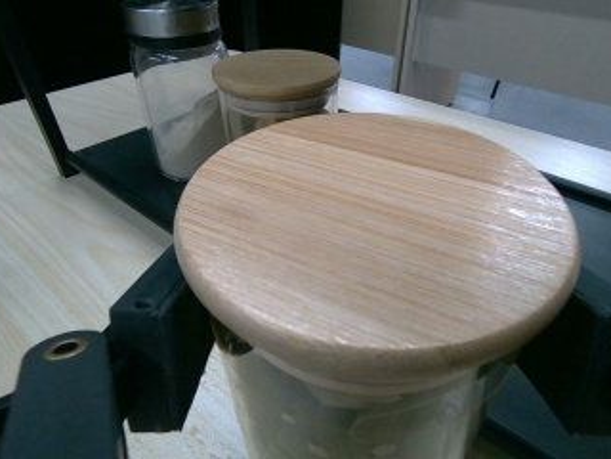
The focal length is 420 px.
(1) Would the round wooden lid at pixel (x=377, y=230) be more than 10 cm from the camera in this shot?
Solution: no
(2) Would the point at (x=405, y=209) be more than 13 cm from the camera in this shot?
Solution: no
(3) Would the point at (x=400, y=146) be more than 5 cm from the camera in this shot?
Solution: yes
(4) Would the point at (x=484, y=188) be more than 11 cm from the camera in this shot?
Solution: no
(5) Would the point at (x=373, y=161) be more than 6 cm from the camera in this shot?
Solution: yes
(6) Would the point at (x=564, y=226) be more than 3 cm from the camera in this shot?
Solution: yes
